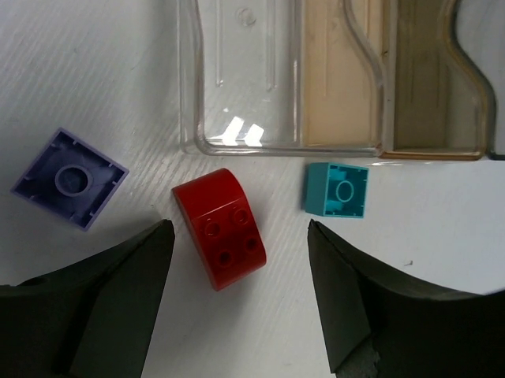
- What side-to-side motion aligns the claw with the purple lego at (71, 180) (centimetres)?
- Looks like 6.9 centimetres to the left.
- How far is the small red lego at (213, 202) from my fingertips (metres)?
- Roughly 0.020 metres.
